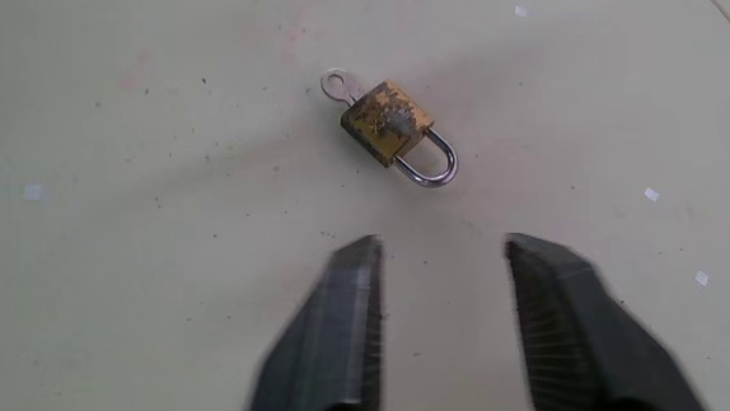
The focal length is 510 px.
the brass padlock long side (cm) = 5.8
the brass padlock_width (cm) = 2.2
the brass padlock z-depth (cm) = 16.3
